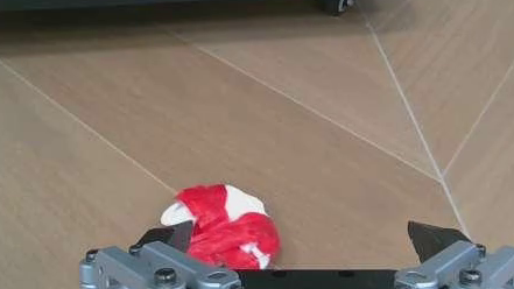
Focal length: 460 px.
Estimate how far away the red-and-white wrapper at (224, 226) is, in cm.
30.3
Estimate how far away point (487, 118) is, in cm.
42.0
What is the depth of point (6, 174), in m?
0.351
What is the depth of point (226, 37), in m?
0.481
